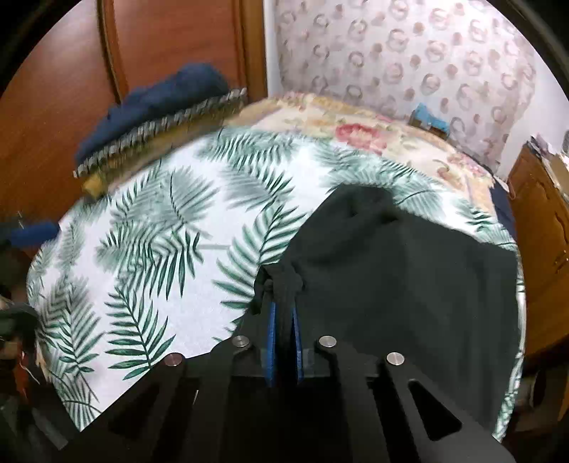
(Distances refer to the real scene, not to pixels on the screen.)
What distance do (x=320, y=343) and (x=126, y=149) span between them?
1.162ft

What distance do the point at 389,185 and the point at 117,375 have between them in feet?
1.100

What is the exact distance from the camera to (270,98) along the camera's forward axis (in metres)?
1.063

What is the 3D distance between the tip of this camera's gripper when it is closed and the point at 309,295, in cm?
2.1

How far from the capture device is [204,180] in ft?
0.814

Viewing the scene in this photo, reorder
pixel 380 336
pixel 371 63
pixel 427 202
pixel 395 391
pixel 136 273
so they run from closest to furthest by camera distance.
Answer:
pixel 395 391, pixel 380 336, pixel 136 273, pixel 427 202, pixel 371 63

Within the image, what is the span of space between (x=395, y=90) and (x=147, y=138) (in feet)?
5.998

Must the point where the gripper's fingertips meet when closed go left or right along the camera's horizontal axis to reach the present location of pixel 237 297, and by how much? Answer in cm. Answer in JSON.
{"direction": "left", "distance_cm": 3.6}

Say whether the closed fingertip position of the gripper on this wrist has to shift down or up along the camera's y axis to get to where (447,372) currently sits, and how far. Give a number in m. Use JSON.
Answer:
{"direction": "down", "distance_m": 0.052}

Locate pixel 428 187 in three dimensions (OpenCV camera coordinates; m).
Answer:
(0.187, -0.072, 0.233)

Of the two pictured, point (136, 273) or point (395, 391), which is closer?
point (395, 391)

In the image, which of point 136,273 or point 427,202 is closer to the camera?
point 136,273

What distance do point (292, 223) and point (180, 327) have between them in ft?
0.437

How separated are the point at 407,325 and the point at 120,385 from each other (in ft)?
0.732

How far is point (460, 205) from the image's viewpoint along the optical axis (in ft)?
0.702

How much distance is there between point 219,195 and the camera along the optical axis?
0.759 ft

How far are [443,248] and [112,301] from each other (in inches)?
12.24

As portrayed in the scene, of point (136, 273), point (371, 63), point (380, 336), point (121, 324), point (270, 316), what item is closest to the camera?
point (270, 316)

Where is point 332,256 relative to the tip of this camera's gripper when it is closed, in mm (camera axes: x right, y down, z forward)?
(35, -27, 30)

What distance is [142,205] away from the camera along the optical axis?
228 millimetres

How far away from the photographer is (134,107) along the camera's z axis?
226 mm

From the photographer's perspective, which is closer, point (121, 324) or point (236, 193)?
point (121, 324)

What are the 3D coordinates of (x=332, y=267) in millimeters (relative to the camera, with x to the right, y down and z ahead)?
(36, 17, 156)

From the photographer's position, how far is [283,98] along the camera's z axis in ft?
3.467

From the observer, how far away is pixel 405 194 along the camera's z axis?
0.223 m

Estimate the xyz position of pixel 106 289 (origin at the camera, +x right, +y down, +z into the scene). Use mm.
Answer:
(-174, 46, 163)

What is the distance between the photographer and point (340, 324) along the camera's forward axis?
0.131 meters
